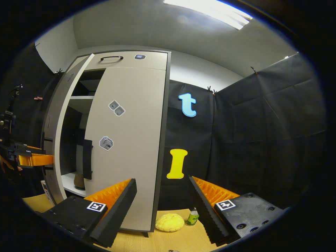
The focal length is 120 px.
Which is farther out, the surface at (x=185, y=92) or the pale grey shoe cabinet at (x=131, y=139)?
The surface at (x=185, y=92) sits farther back.
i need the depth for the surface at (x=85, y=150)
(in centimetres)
25.6 centimetres from the camera.
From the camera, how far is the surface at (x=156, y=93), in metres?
Somewhere near 0.367 metres.
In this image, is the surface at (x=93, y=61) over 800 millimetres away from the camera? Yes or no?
No
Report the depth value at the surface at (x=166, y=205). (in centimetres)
Roughly 78.8 centimetres from the viewpoint.
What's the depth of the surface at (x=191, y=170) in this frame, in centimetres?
Depth: 93.0 centimetres.
